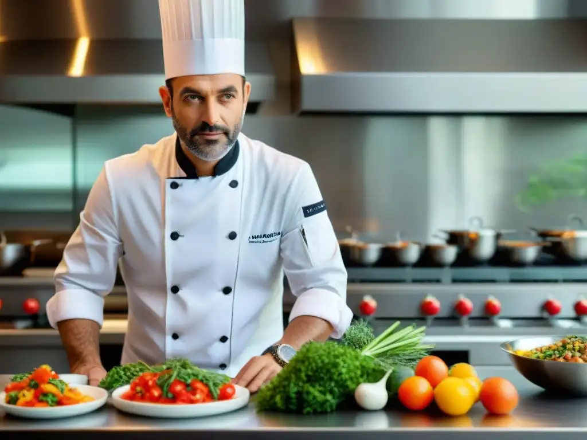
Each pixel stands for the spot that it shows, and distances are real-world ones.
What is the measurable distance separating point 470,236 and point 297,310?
176 centimetres

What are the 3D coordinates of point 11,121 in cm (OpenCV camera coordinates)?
(-144, -50, 394)

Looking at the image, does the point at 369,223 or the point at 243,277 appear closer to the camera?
the point at 243,277

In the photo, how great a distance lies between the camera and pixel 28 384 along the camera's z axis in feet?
4.87

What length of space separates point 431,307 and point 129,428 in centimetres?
209

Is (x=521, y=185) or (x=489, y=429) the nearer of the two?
(x=489, y=429)

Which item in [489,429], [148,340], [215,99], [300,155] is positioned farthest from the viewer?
[300,155]

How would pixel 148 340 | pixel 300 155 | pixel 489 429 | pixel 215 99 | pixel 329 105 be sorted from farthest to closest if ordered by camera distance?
pixel 300 155 → pixel 329 105 → pixel 148 340 → pixel 215 99 → pixel 489 429

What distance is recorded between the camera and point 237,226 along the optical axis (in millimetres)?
2223

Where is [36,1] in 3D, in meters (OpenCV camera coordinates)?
(-1.28, -1.09, 3.85)

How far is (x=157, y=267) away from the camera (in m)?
2.22

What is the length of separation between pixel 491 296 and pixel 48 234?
2205 millimetres

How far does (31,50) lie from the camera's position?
142 inches

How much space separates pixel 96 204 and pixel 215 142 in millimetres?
504

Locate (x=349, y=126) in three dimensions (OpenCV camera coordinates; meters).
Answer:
(0.29, -0.48, 3.96)

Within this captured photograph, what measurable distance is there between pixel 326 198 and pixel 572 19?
1465 millimetres

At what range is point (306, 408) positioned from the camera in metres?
1.45

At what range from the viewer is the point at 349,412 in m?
1.48

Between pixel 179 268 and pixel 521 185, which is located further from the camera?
pixel 521 185

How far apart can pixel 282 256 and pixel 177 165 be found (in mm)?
403

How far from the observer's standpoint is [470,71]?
10.6 ft

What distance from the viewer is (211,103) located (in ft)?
6.24

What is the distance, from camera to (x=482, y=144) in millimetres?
3969
